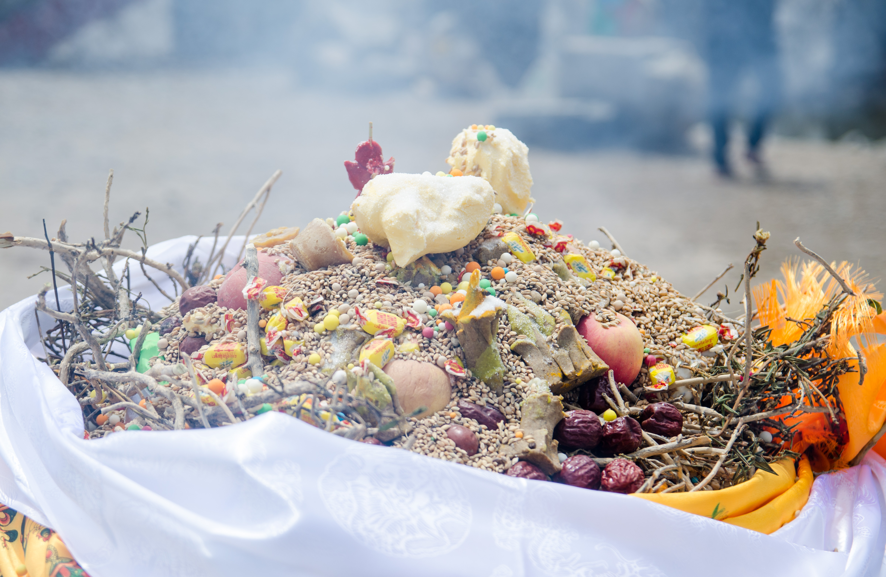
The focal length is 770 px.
(1) What's the minimum gripper opening that fits around the bare branch at <826, 267>? Reply in plain English.
Solution: Something like 0.6 cm.
(2) Give me the longest visible dimension of the red apple at <240, 280>. Reply in plain English.
Solution: Roughly 8.1 cm.
